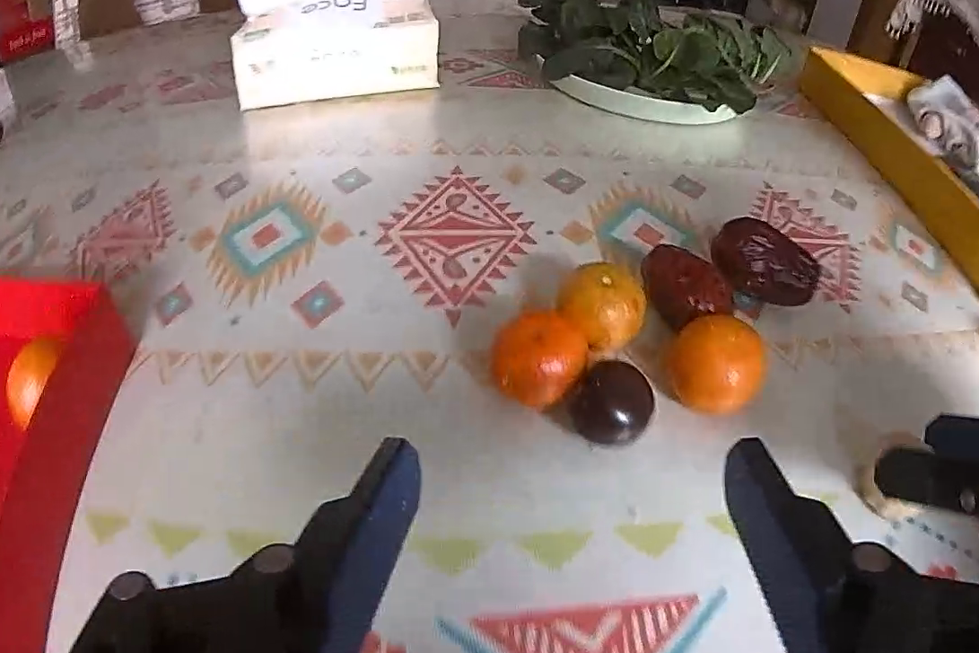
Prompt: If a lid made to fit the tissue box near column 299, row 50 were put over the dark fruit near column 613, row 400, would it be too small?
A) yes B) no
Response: B

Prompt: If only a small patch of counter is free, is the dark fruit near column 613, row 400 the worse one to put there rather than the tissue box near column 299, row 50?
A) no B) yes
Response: A

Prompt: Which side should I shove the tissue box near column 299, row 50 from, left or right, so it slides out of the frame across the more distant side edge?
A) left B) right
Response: A

